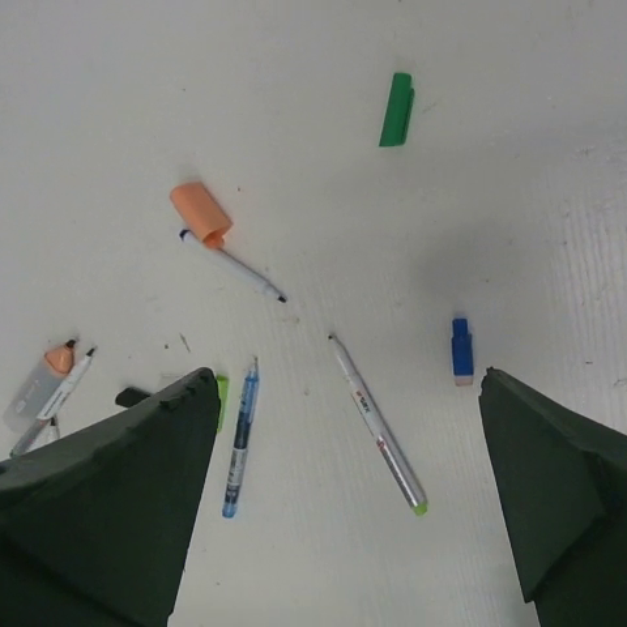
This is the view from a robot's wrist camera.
Q: In terms of the image's left and right, which way does the white pen at pixel column 400, row 469 go to reach the blue pen at pixel column 252, row 379?
A: Left.
Q: moving the gripper 120 mm forward: do the fingertips end up short of the white pen at pixel column 400, row 469?
A: No.
